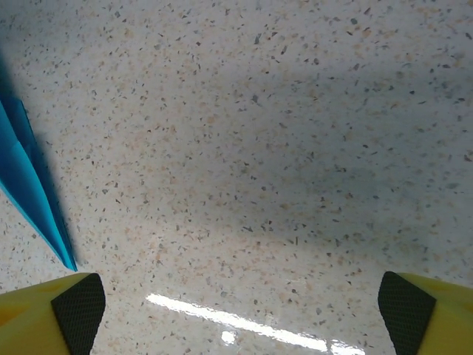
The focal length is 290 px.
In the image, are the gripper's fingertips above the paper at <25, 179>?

No.

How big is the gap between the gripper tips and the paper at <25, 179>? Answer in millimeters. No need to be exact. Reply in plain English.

Looks like 183 mm.

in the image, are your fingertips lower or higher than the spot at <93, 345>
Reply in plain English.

The fingertips are higher in the image.

